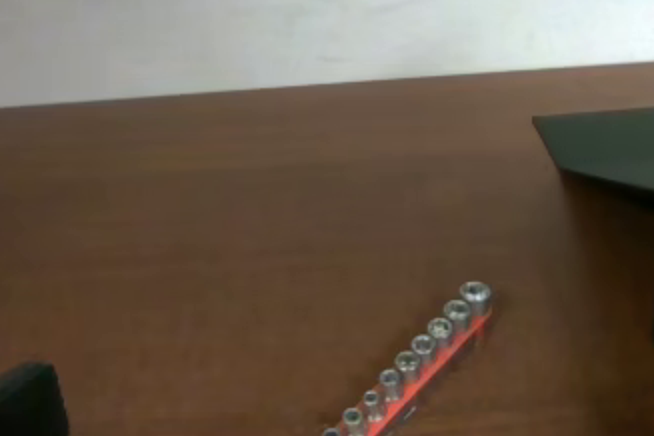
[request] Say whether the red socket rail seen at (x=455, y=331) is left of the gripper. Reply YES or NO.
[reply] NO.
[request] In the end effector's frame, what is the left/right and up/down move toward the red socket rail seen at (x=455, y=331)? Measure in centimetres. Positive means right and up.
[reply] 4.1, -14.1
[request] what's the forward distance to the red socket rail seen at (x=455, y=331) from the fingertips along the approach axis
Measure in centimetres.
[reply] 18.0
